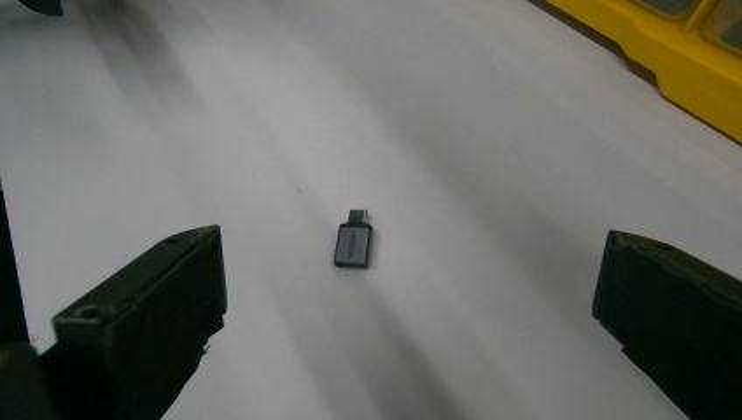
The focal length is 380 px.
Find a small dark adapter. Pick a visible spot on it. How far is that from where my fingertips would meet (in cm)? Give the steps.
Where the fingertips would meet: pixel (400, 232), depth ≈ 11.2 cm
Small dark adapter: pixel (356, 231), depth ≈ 16.4 cm
Forward = object depth − fingertip depth = 16.4 − 11.2 = 5.2 cm
Right of the fingertips ≈ -1.5 cm
Down from the fingertips ≈ 0.3 cm
Straight-line distance = √(forward² + right² + down²) = √(5.2² + (-1.5)² + 0.3²) = 5.4 cm
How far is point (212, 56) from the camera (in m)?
0.246
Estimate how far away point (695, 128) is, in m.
0.180
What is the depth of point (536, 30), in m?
0.224
